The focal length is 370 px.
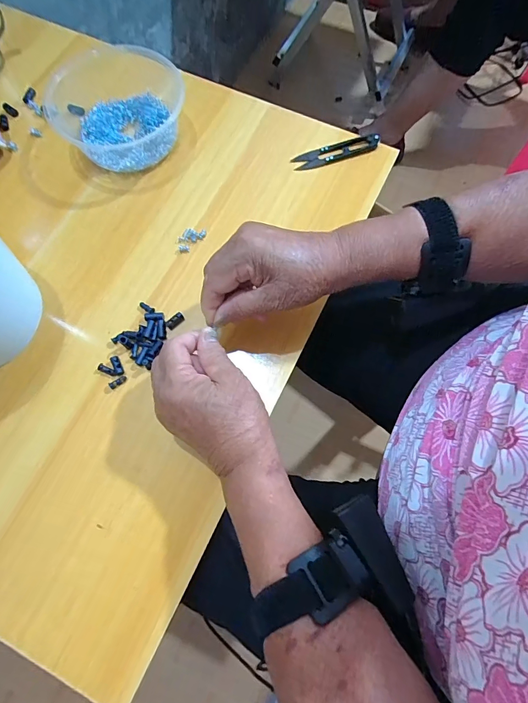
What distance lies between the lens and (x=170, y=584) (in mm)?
304

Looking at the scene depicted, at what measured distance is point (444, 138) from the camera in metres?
1.079

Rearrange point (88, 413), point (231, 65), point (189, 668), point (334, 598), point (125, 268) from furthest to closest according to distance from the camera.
1. point (231, 65)
2. point (189, 668)
3. point (125, 268)
4. point (88, 413)
5. point (334, 598)

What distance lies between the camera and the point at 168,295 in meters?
0.381

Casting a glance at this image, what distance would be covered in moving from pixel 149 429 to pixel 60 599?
14.9 cm

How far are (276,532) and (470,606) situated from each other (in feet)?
0.353

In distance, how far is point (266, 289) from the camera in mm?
291

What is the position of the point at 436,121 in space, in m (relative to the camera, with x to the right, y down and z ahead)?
(0.503, -0.672, 1.081)

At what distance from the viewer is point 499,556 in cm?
17.8

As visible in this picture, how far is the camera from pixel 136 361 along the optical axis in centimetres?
35.7

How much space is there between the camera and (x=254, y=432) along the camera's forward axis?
0.268m

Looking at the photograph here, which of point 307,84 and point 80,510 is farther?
point 307,84

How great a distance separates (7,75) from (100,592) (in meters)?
0.620

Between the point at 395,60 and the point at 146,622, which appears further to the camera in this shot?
the point at 395,60

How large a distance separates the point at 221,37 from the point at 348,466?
1.116 metres

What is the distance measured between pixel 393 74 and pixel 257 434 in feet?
4.228

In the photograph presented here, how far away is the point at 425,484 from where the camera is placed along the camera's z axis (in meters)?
0.262

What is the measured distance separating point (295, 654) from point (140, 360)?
0.257m

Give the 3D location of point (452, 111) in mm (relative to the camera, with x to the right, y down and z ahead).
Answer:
(560, -714, 1102)

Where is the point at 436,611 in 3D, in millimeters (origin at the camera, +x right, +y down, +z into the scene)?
(113, 171, 244)

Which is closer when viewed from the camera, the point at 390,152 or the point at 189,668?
the point at 390,152

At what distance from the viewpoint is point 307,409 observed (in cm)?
82.9

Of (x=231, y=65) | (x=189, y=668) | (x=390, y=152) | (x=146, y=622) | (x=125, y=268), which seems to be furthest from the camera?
(x=231, y=65)
